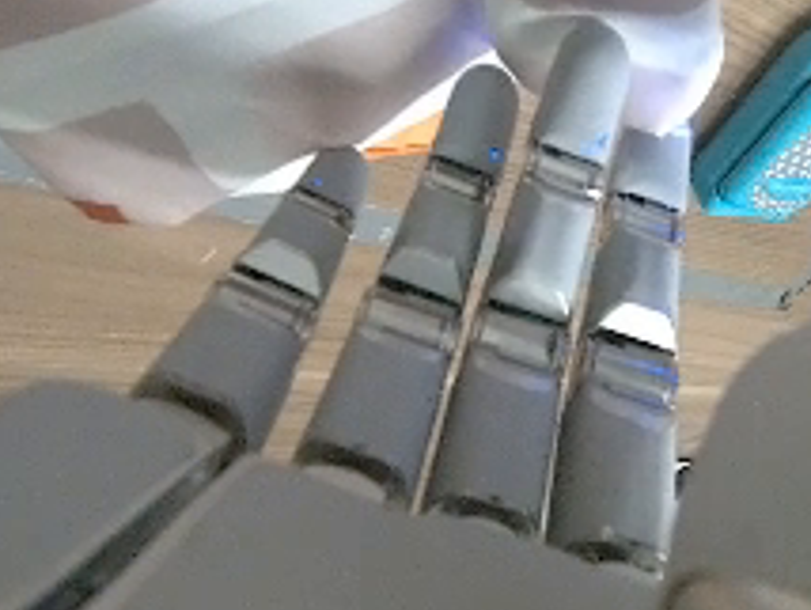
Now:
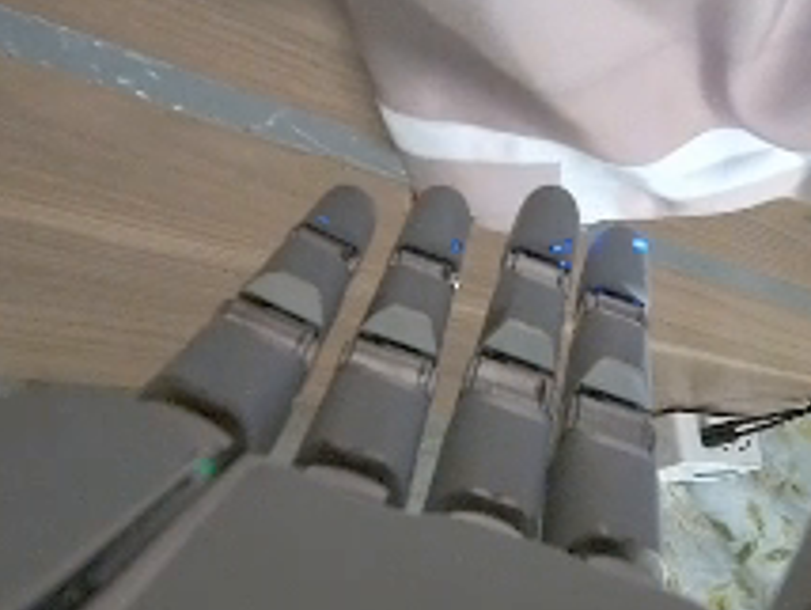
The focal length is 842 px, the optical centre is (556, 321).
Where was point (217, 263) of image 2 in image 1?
out of view
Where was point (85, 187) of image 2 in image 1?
out of view
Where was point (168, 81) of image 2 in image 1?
out of view
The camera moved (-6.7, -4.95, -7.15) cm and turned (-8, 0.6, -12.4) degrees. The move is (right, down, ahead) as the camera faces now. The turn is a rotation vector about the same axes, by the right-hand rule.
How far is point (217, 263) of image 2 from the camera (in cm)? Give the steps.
Match in image 1: out of view, so can't triangulate
Depth by eye ≈ 35.2 cm
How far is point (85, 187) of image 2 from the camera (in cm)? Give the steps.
Match in image 1: out of view, so can't triangulate
Depth by eye ≈ 28.8 cm
